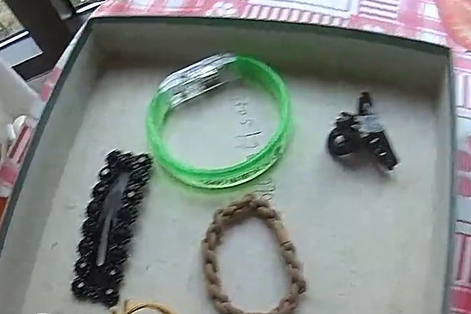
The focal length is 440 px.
The black beaded clip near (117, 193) should sit in the middle of the final image. Adding canvas is not allowed, only trimming: which side, left or right? right
Rotating the image by a half turn, which half holds the black beaded clip, left or right? right
